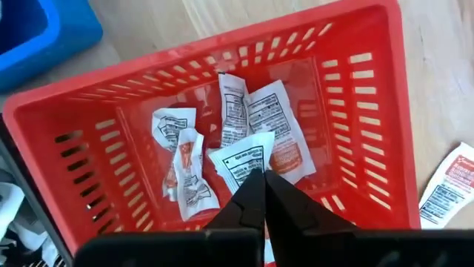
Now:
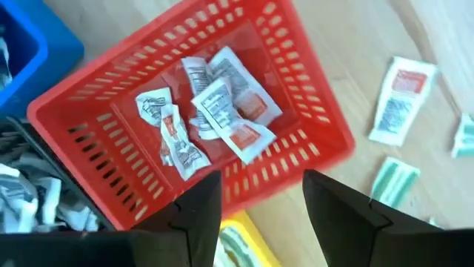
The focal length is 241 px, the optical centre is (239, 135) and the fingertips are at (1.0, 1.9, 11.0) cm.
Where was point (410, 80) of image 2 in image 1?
[469, 169]
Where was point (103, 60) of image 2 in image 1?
[134, 67]
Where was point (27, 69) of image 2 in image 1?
[25, 48]
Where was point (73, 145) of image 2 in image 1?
[54, 155]
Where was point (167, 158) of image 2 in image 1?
[170, 190]
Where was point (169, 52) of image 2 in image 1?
[212, 69]
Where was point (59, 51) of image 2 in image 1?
[73, 34]
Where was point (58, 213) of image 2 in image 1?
[10, 229]
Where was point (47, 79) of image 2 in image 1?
[45, 62]
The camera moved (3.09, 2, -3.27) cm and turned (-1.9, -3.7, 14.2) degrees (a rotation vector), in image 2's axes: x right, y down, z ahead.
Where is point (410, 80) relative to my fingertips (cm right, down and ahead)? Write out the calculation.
In image 1: (469, 169)
Lens distortion: small
With the camera's turn undone = (469, 169) rotated by (1.9, 3.7, -14.2) degrees = (501, 100)
Shift in x = 501 - 410 = 91 px
Pixels from centre = 501 - 239 = 262 px
Depth = (focal length * move right - pixels from centre * move ahead) / shift = (241 * 3.09 - 262 * (-3.27)) / 91 = (744.69 - (-856.74)) / 91 = 1601.43 / 91 = 17.6 cm
Right of the camera ≈ 12.7 cm
Down from the camera ≈ -4.1 cm
From the fingertips = (right, down, depth) - fingertips = (12.7, -4.1, 17.6) - (1.0, 1.9, 11.0) = (11.7, -6.0, 6.6) cm
Would closing now pinch that exact spot? no
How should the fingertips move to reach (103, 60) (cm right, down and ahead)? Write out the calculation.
In image 1: (134, 67)
Lens distortion: small
With the camera's turn undone = (134, 67) rotated by (1.9, 3.7, -14.2) degrees = (137, 86)
Shift in x = 137 - 103 = 34 px
Pixels from centre = 137 - 239 = -102 px
Depth = (focal length * move right - pixels from centre * move ahead) / shift = (241 * 3.09 - (-102) * (-3.27)) / 34 = (744.69 - 333.54) / 34 = 411.15 / 34 = 12.1 cm
Right of the camera = (x - centre x) * depth / focal length = (103 - 239) * 12.1 / 241 = -6.8 cm
Down from the camera = (y - centre y) * depth / focal length = (60 - 135) * 12.1 / 241 = -3.8 cm
From the fingertips = (right, down, depth) - fingertips = (-6.8, -3.8, 12.1) - (1.0, 1.9, 11.0) = (-7.8, -5.7, 1.1) cm
Would closing now pinch that exact spot? no
